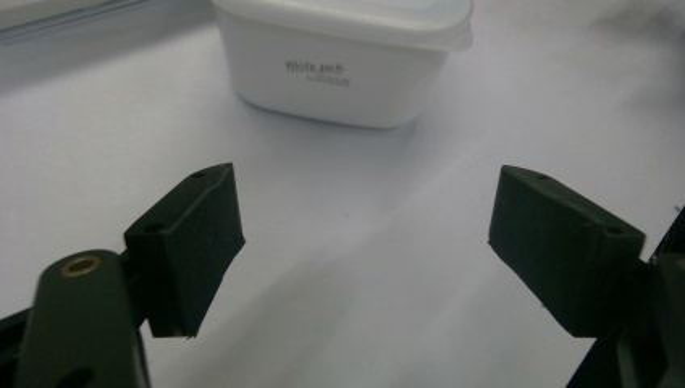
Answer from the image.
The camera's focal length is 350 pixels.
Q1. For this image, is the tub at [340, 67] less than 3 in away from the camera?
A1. no

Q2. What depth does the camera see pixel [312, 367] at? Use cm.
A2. 12.2 cm

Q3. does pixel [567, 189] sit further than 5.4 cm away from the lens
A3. yes

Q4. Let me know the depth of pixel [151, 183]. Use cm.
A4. 15.4 cm

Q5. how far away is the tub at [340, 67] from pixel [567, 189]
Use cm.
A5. 10.1 cm

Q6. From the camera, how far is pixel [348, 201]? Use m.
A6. 0.161 m

